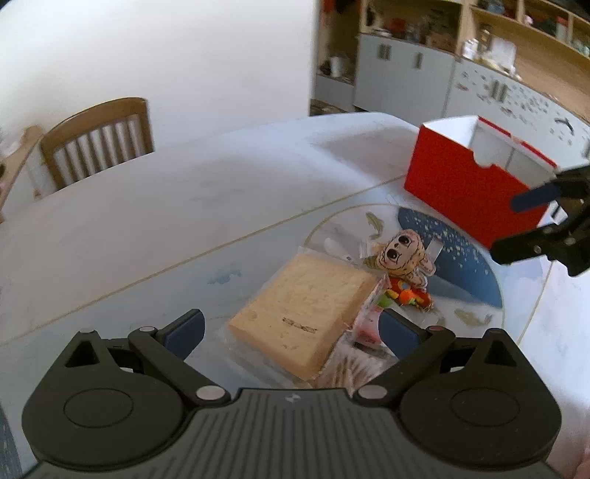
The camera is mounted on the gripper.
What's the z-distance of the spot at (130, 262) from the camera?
271 mm.
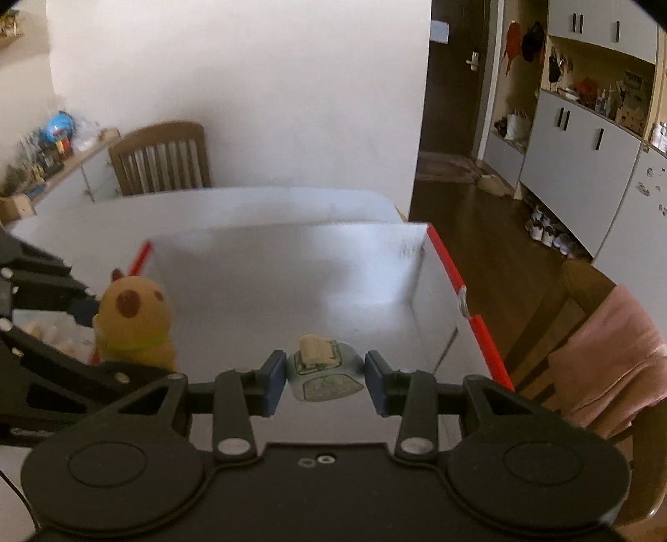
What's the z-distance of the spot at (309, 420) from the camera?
247 mm.
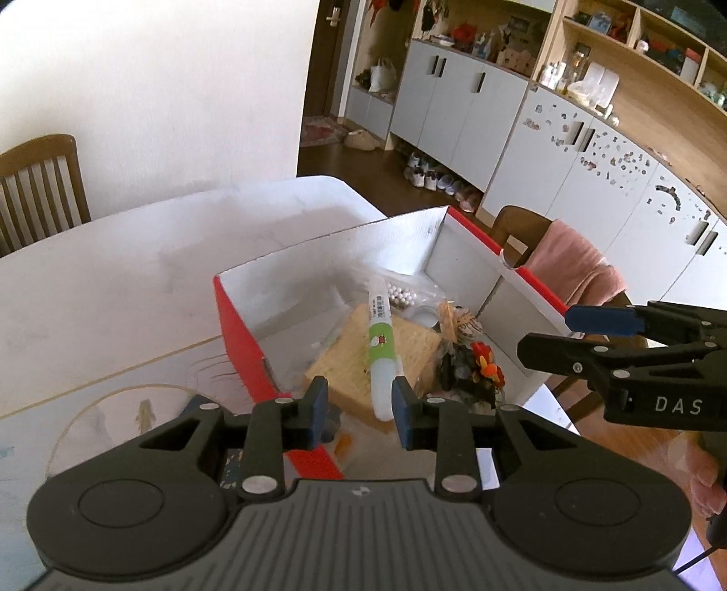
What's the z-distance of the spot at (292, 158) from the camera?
1286 mm.
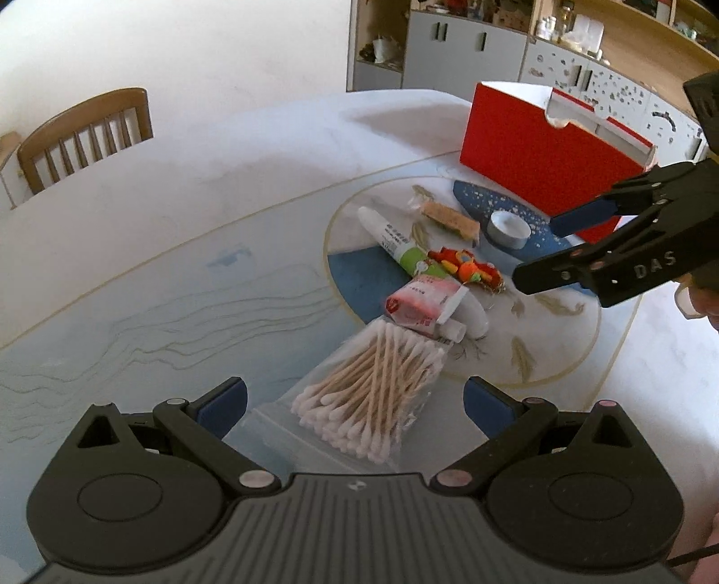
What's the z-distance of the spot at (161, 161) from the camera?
347 mm.
